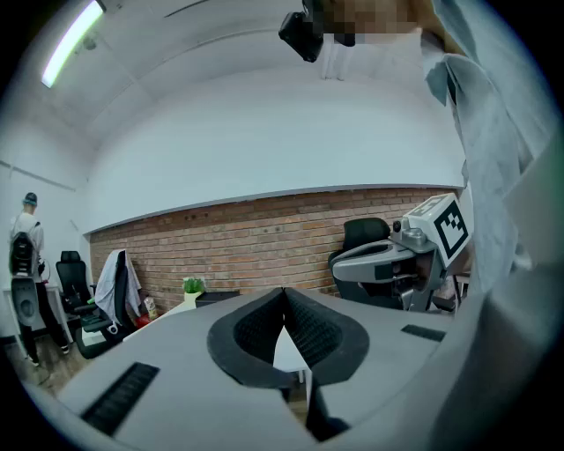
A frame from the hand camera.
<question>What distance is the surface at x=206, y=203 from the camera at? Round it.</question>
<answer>85 centimetres</answer>
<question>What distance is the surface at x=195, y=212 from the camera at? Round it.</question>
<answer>97 centimetres</answer>
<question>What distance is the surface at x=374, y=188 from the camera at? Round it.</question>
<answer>89 centimetres</answer>
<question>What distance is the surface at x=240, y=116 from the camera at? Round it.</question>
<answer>90 centimetres</answer>
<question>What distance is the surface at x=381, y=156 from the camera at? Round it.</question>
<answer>84 centimetres</answer>
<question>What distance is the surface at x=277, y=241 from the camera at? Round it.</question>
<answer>93 centimetres</answer>
